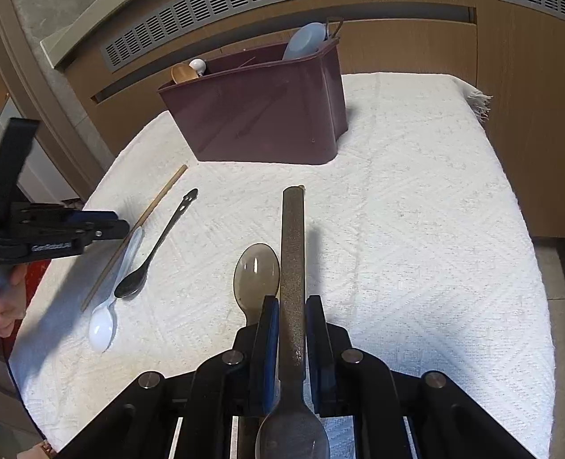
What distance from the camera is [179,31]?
39.0 centimetres

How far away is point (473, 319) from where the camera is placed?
125 millimetres

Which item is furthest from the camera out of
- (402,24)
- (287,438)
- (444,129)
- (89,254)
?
(402,24)

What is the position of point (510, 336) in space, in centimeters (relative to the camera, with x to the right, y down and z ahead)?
(13.2, 6.2, 10.9)

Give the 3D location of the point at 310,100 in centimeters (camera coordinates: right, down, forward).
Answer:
(2.2, -10.4, 20.2)

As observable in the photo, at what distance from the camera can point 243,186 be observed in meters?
0.260

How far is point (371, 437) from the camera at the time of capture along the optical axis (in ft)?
0.151

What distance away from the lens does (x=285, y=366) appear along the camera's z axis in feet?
0.377

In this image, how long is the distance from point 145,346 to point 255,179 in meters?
0.179

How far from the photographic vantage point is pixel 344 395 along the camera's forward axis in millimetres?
68

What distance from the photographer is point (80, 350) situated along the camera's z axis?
0.610 feet

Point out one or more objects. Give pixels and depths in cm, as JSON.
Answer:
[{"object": "dark grey spoon", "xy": [292, 269], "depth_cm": 13.5}, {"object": "caddy", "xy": [263, 109], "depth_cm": 22.1}, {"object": "white plastic spoon", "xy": [109, 309], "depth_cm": 20.8}]

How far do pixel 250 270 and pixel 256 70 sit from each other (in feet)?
0.505

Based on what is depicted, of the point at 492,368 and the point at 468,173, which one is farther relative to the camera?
the point at 468,173

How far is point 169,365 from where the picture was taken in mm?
161

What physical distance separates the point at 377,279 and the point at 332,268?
31mm

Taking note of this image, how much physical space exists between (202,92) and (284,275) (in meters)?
0.197

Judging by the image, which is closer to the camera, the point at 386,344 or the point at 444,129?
the point at 386,344
